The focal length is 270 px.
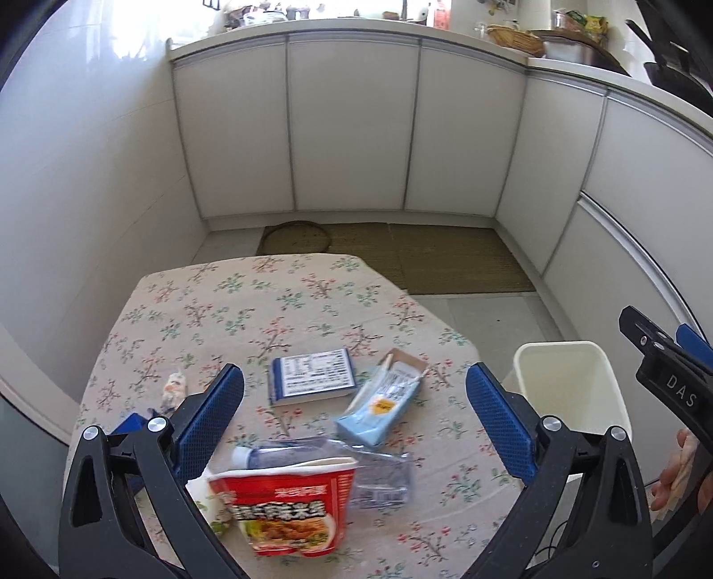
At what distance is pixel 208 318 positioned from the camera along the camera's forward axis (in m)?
0.371

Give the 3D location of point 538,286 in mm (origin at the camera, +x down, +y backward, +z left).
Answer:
(-18, -812, -637)

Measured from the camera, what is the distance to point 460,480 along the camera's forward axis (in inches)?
9.12

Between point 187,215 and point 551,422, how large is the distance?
42.70 inches

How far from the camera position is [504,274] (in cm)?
89.0

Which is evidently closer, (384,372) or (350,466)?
(350,466)

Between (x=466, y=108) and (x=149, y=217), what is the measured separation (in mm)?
1058

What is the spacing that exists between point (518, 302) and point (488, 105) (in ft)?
2.230

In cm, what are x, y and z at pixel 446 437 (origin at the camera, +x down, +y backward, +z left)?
(16.7, -27.1, -10.3)

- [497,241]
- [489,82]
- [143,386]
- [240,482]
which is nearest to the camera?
[240,482]

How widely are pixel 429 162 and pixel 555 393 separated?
80.6cm

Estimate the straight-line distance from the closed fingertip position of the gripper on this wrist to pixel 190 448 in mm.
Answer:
86

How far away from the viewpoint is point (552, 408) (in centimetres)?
43.6

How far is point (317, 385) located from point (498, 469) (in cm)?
23.7

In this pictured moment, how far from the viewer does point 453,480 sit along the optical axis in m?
0.233

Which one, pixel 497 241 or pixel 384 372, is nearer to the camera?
pixel 384 372

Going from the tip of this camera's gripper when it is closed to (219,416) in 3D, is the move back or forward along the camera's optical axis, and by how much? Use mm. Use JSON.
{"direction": "back", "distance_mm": 51}

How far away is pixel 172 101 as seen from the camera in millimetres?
591

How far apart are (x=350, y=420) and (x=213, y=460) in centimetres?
16.8

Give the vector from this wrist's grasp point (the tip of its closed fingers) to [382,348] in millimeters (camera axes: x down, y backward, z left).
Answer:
(42, -230, -34)

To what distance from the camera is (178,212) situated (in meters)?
0.782

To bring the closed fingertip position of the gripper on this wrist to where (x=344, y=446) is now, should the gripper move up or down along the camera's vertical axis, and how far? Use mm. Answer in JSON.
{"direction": "down", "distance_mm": 111}

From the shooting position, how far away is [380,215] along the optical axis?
103.7 cm

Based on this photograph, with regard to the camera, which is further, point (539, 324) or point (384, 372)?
point (539, 324)

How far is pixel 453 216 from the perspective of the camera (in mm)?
1043

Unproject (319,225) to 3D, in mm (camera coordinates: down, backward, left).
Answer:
(-257, -1051, 145)

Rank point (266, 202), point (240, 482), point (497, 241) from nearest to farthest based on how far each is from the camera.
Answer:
point (240, 482) → point (266, 202) → point (497, 241)
